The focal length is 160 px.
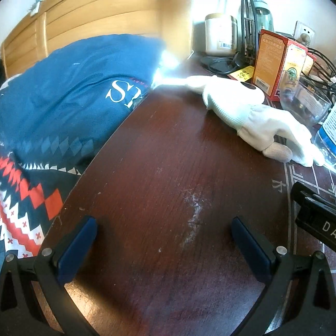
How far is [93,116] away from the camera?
0.621 ft

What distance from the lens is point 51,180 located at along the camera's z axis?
16.7cm

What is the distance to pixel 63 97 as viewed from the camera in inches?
7.68

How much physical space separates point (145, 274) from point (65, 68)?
324 millimetres

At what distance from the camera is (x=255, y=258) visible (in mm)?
63

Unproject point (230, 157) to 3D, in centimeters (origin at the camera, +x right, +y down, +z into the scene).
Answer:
(5.6, -0.9, 13.6)

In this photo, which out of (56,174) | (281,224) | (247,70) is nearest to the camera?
(281,224)

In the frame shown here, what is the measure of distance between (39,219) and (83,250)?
0.454 ft

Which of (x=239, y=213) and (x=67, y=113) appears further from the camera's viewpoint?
(x=67, y=113)

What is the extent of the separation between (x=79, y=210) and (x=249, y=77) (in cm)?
36.0

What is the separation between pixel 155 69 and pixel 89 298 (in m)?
0.322

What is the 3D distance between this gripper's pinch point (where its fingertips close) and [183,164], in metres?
0.044

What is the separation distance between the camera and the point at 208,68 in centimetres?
28.4

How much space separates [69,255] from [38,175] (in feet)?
0.563

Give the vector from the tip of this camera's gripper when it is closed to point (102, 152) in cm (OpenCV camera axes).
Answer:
(-6.0, -5.3, 1.2)

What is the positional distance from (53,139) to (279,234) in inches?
11.02

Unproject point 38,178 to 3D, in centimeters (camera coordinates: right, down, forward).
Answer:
(-17.6, 1.3, 16.4)

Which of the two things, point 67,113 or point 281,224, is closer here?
point 281,224

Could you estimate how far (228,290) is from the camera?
7.4 cm

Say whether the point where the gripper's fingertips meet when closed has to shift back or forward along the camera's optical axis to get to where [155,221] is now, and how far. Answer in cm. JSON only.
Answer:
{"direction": "back", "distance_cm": 2.6}

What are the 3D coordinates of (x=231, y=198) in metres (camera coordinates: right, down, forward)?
(0.049, 0.023, 0.113)

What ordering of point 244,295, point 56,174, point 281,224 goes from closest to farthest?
1. point 244,295
2. point 281,224
3. point 56,174

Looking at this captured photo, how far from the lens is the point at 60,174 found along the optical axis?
0.171 metres

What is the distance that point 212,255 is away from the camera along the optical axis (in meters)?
0.089

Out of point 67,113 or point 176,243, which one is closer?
point 176,243

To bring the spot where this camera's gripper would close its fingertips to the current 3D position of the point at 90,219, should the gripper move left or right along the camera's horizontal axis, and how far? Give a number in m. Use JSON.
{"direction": "left", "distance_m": 0.047}

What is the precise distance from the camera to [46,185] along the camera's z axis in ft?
0.538
